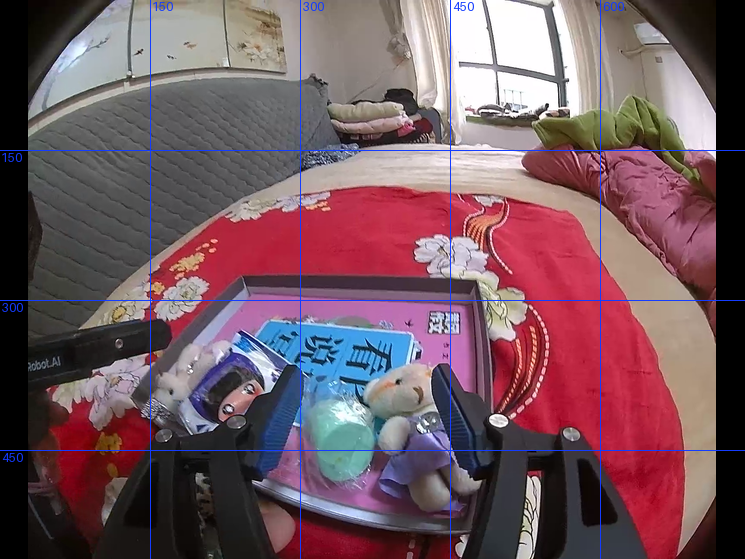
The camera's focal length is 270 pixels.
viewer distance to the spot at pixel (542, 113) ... 67 inches
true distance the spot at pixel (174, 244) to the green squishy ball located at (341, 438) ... 28 inches
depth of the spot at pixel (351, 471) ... 5 inches
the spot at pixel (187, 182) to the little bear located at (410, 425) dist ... 35 inches
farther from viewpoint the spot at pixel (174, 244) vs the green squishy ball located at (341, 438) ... The spot at pixel (174, 244)
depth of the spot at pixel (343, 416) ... 5 inches
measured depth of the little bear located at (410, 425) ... 5 inches
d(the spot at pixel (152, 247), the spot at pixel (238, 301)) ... 19 inches
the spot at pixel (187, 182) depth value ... 24 inches
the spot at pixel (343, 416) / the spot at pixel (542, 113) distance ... 120 inches
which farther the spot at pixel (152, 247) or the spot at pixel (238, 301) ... The spot at pixel (152, 247)
